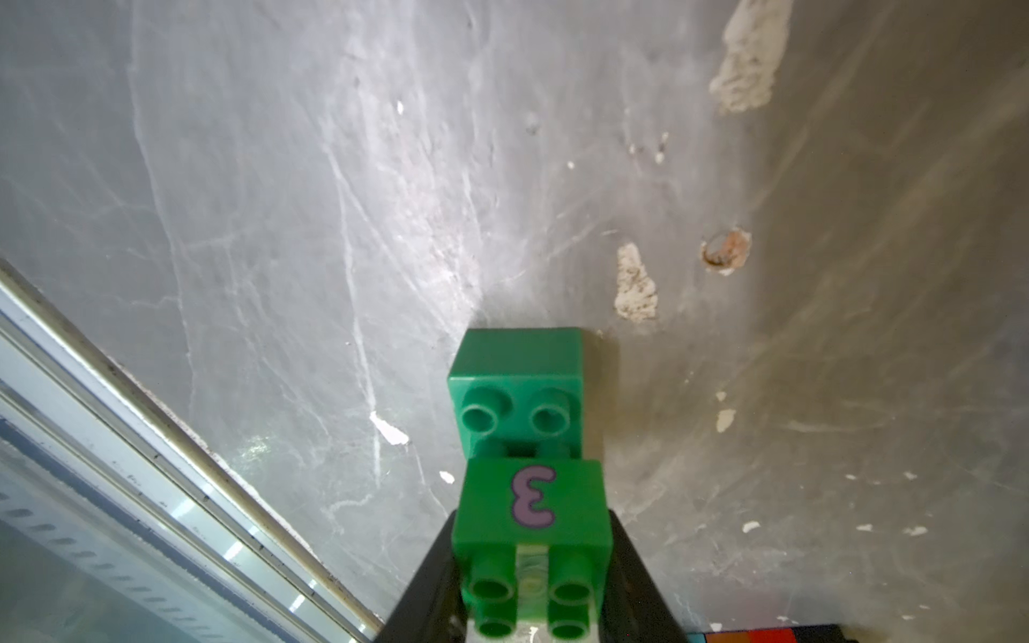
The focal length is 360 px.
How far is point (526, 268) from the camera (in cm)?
9.0
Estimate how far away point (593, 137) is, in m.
0.07
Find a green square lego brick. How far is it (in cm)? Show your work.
Pixel: (523, 394)
Endpoints: (450, 393), (583, 393)
Apparent span = 583 - 450 = 133 px
Real span ≈ 3.1 cm
Distance = focal length * real span / apparent span = 360 * 3.1 / 133 = 8.4 cm
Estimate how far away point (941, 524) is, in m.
0.13
